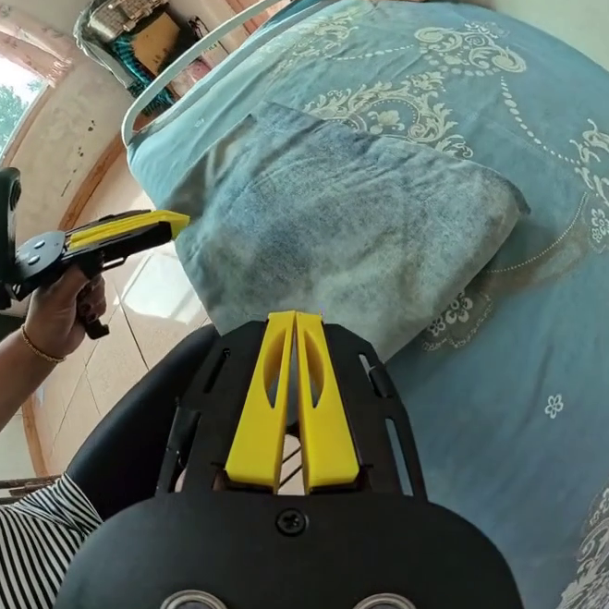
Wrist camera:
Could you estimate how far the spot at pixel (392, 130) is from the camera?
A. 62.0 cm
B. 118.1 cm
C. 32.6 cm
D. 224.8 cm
C. 32.6 cm
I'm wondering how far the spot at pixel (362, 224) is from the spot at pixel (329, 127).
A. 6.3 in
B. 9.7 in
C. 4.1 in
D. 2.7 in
A. 6.3 in
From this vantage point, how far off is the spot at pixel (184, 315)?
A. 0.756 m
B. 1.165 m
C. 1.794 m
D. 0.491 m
B. 1.165 m
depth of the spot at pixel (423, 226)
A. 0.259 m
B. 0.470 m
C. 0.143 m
A. 0.259 m
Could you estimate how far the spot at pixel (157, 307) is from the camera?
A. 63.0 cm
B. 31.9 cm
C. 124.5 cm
C. 124.5 cm
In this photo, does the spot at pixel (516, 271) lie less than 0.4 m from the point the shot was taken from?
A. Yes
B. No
A. Yes
